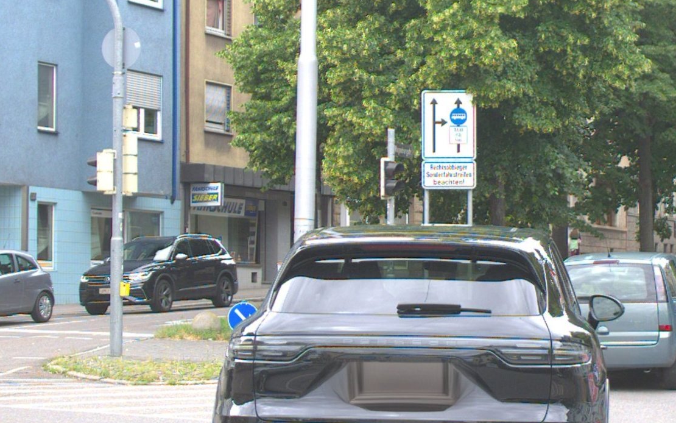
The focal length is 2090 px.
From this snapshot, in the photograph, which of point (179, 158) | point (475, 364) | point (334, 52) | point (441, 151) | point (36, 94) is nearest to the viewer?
point (475, 364)

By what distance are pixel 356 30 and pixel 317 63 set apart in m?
1.03

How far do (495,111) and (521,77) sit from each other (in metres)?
1.06

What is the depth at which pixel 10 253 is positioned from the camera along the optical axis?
3919cm

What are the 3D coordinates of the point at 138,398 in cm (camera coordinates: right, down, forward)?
(-219, 204, 2288)

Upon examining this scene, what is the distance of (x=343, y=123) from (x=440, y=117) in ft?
8.30

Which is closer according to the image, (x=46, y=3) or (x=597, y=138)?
(x=597, y=138)

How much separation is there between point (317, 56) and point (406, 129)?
401cm

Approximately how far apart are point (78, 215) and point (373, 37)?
16545 millimetres

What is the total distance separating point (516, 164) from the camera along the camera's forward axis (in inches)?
1410

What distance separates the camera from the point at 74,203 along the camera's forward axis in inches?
1954

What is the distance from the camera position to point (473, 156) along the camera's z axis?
112 ft

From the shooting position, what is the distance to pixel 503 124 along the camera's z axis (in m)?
36.0

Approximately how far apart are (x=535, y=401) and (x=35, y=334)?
27.8 meters

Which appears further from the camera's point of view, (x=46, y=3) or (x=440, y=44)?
(x=46, y=3)

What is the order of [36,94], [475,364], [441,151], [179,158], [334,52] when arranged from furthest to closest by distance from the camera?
[179,158], [36,94], [334,52], [441,151], [475,364]

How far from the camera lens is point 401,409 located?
935cm

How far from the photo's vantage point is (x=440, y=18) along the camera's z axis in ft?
118

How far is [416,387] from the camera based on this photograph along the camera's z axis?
9.36 m

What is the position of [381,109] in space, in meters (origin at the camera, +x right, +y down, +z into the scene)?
(0.73, -1.70, 35.14)

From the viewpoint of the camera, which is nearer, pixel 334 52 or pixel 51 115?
pixel 334 52

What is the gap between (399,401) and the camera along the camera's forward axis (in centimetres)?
944

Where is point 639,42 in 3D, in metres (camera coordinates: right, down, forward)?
(5.02, -2.79, 34.78)
